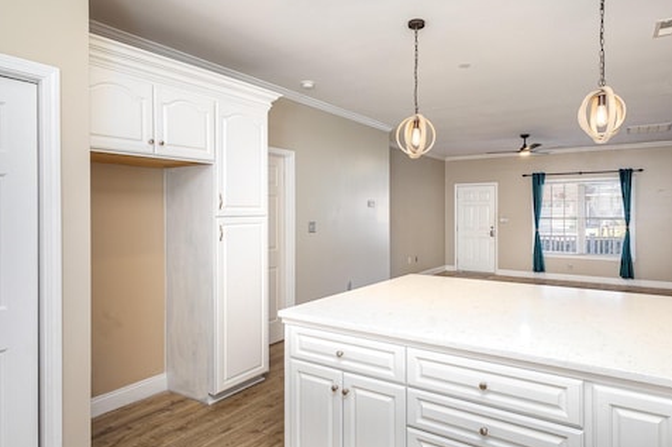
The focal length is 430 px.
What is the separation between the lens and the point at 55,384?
81.6 inches

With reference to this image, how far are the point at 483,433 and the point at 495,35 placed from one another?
2.63 meters

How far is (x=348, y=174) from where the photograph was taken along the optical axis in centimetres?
540

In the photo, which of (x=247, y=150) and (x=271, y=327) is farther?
(x=271, y=327)

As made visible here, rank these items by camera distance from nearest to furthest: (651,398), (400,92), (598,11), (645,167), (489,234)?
(651,398) → (598,11) → (400,92) → (645,167) → (489,234)

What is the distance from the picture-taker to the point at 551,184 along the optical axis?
817 centimetres

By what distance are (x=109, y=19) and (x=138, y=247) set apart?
1567mm

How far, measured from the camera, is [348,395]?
194 cm

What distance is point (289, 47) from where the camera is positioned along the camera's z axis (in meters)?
3.30

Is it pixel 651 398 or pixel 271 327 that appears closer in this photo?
pixel 651 398

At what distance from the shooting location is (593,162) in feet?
25.2

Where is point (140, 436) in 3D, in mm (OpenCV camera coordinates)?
(-1216, 1340, 2851)

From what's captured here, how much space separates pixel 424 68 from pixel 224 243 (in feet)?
7.39

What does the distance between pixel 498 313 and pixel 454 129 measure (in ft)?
16.0

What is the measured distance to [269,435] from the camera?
2.78 m

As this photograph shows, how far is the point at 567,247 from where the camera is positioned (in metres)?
8.10

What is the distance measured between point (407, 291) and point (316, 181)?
2560 mm

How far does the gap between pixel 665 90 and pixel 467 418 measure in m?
4.44

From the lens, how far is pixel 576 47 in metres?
3.11

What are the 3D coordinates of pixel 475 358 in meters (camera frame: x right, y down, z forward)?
(0.54, 0.52, 1.60)

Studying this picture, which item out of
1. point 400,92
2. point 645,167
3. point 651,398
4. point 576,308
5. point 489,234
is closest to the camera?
point 651,398

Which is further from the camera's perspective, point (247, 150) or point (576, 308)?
point (247, 150)

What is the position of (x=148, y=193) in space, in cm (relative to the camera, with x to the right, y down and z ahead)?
(-139, -23, 337)
